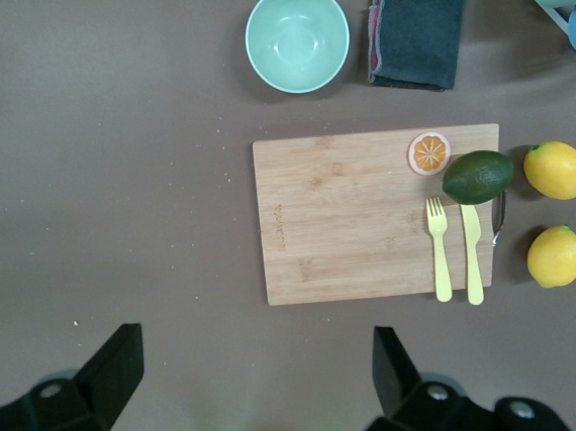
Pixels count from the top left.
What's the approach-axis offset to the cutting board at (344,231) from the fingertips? 15.0 inches.
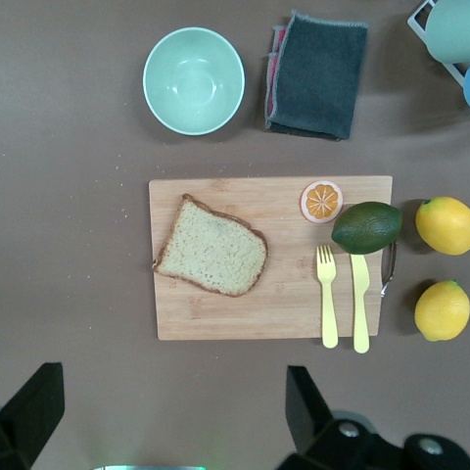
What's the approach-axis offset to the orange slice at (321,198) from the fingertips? 14.1 inches.
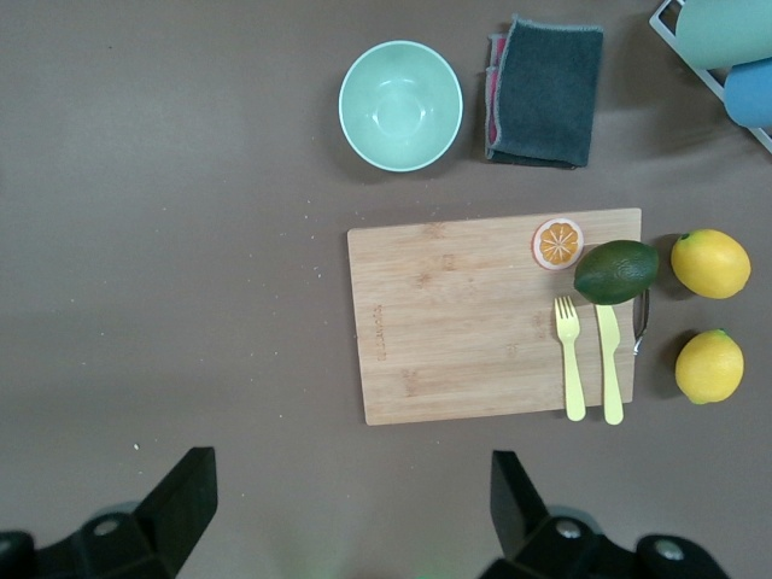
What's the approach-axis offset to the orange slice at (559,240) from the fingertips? 14.4 inches.
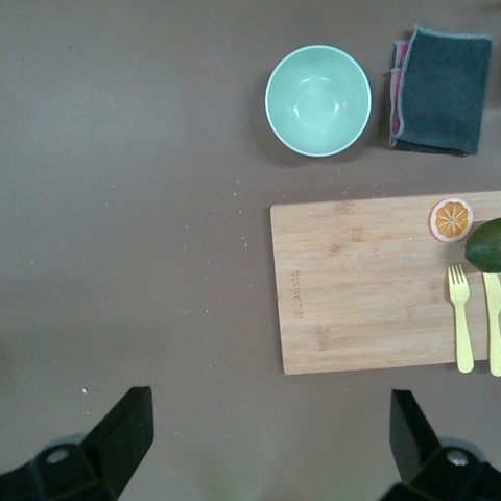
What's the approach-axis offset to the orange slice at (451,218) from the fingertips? 14.5 inches.
